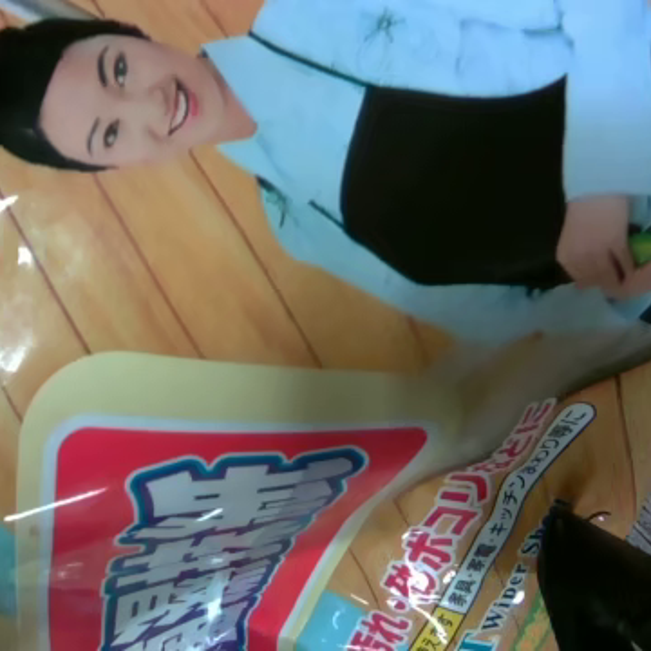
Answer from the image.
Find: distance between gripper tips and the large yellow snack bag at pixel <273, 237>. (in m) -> I'd put it at 0.058 metres.
